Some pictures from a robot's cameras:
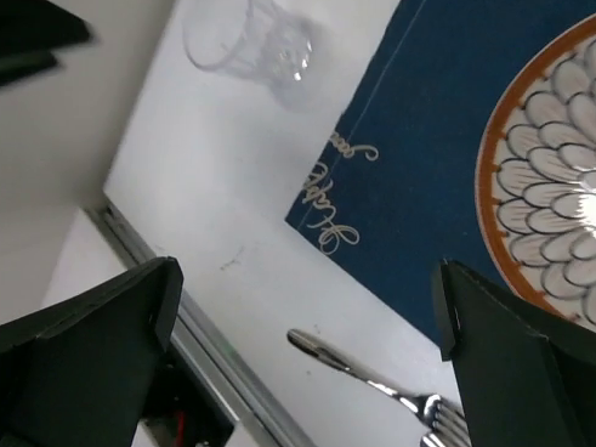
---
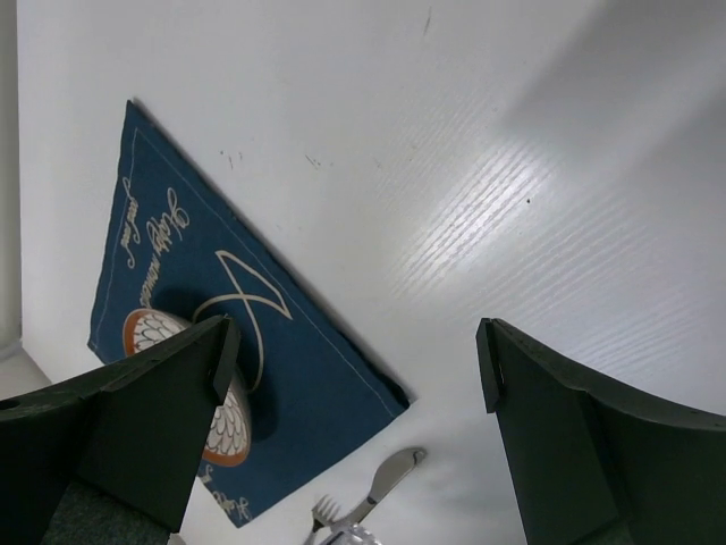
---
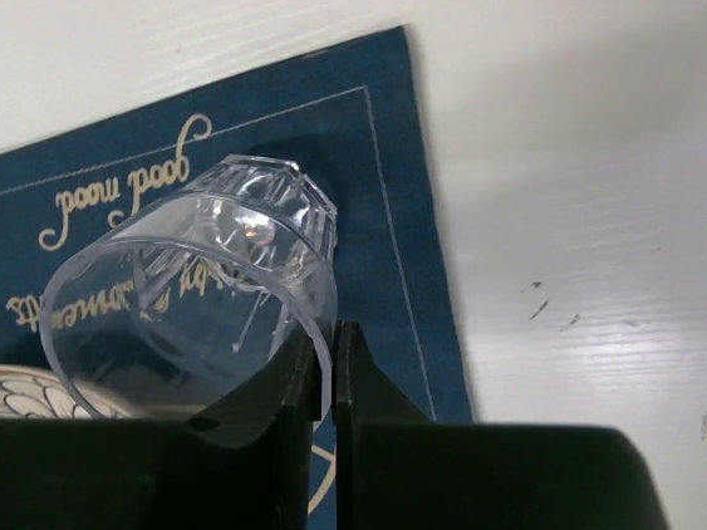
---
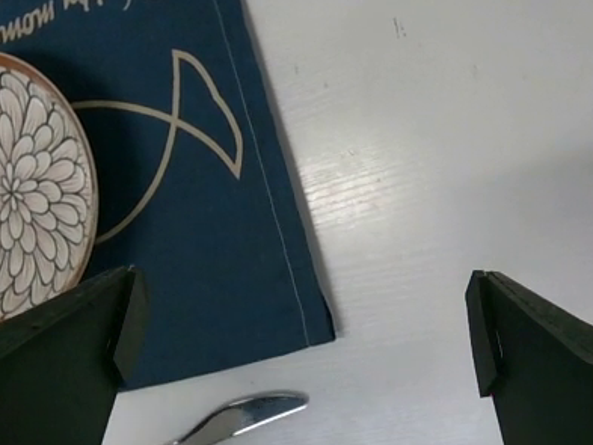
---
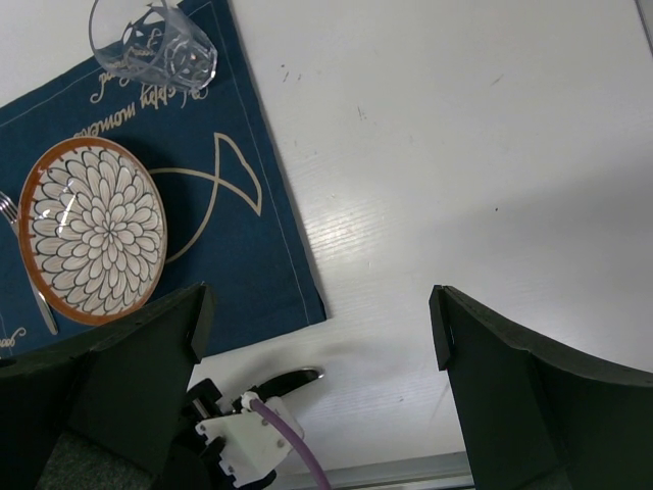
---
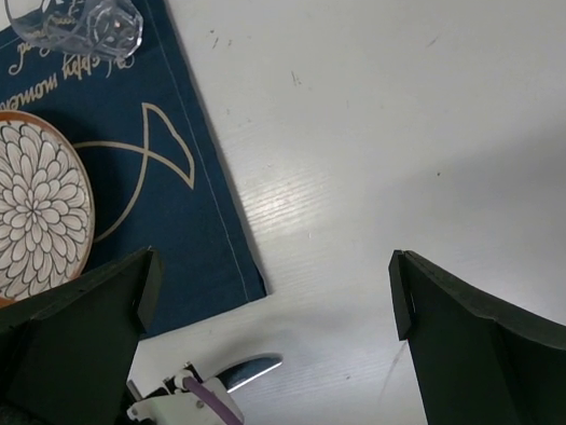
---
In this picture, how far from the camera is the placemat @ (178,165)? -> The depth is 41.9 cm.
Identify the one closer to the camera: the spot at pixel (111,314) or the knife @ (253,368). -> That would be the spot at pixel (111,314).
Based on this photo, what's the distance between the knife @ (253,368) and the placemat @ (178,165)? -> Around 21.4 cm, point to point.
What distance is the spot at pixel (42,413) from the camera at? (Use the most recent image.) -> About 8.7 cm.
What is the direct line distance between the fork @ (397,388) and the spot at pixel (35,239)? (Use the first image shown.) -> Around 54.3 cm.
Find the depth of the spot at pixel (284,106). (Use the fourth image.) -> That's 39.4 cm.
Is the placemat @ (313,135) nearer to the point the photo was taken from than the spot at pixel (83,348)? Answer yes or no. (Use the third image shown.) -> No
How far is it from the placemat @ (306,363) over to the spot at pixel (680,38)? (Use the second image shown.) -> It's about 34.9 cm.
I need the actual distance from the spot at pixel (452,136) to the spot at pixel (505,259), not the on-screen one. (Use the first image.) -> ~10.6 cm
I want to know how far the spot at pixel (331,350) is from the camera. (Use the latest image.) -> Roughly 40.0 cm.
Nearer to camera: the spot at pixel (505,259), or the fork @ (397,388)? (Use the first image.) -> The spot at pixel (505,259) is closest.
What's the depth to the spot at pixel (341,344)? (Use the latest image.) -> Maybe 39.7 cm.
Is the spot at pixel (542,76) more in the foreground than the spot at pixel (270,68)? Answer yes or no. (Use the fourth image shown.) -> Yes
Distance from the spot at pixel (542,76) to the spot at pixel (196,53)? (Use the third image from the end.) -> About 22.6 cm apart.
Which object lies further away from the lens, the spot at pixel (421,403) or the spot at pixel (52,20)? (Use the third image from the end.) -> The spot at pixel (52,20) sits farther back.
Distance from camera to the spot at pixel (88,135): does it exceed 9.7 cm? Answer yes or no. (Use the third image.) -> Yes
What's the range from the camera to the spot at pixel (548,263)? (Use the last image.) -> The depth is 34.6 cm.
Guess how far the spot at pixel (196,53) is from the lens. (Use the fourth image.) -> It's roughly 40.8 cm from the lens.
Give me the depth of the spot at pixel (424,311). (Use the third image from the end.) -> 37.8 cm from the camera.
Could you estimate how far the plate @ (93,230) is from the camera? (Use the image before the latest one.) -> About 46.9 cm from the camera.
